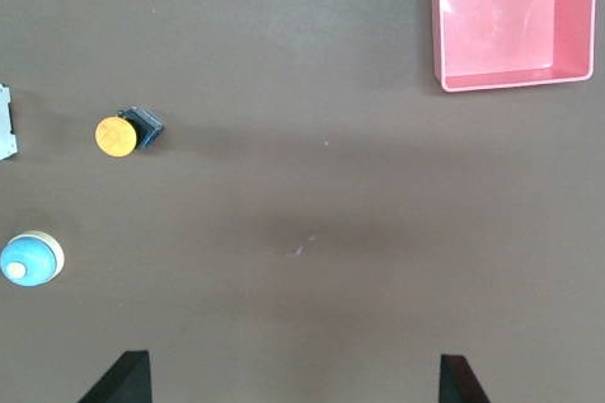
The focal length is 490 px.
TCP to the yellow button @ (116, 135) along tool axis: 32 cm
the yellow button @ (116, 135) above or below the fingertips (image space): Above
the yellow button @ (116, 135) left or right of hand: Left
